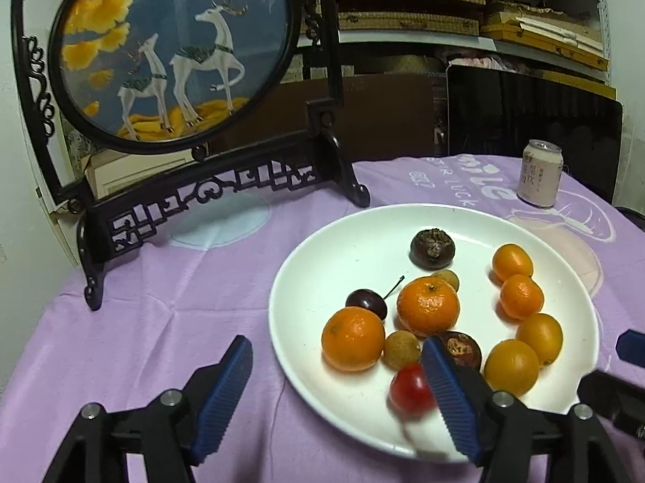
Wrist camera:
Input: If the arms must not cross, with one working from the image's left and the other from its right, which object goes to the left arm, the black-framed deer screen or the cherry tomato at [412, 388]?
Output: The black-framed deer screen
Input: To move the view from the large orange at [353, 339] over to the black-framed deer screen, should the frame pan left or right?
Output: Left
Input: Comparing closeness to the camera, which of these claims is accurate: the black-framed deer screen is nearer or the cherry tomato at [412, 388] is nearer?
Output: The cherry tomato is nearer
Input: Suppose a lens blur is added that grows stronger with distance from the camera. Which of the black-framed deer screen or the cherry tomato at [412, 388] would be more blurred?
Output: The black-framed deer screen
